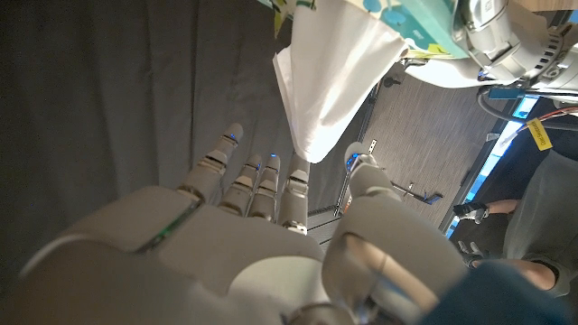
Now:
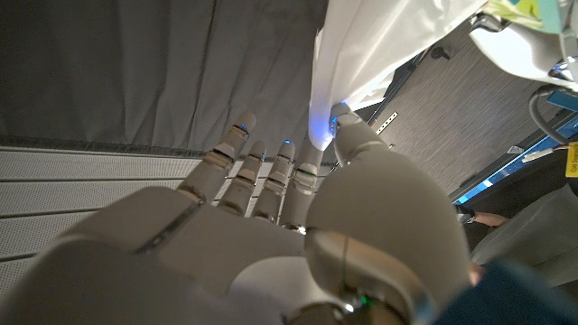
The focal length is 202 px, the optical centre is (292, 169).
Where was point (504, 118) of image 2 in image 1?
[468, 113]
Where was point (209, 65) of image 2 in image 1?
[197, 157]
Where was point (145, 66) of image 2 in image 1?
[138, 177]
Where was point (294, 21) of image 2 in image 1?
[262, 98]
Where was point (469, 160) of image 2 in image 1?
[457, 158]
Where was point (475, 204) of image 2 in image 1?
[483, 197]
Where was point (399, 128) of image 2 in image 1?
[383, 152]
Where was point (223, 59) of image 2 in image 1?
[208, 148]
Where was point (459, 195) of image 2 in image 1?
[464, 194]
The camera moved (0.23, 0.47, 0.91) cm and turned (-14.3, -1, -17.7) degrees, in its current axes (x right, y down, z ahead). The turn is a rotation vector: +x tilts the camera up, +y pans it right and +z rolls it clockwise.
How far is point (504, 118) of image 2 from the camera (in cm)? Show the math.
Match in image 1: (468, 113)
Lens distortion: small
With the camera's turn undone = (468, 113) rotated by (14.3, 1, 17.7) degrees = (505, 118)
Shift in x = 505 - 504 = 1 px, too small to triangulate
Depth by eye ≈ 139.2 cm
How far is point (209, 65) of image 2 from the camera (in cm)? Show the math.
Match in image 1: (197, 157)
Lens distortion: small, but non-square pixels can throw off triangulation
Depth by eye ≈ 52.5 cm
